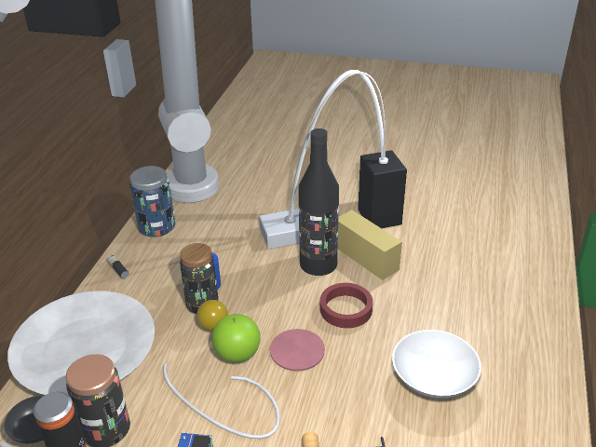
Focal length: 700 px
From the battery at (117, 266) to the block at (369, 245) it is 0.50 meters.
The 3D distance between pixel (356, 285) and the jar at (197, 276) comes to 0.30 meters.
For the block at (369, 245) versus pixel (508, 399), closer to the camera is pixel (508, 399).
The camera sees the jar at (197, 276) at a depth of 1.24 meters.
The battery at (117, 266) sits 1.39 meters from the camera.
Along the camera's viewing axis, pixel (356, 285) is 1.33 meters out.
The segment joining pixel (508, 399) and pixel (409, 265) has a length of 0.35 meters.
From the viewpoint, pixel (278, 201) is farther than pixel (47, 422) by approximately 0.64 meters.
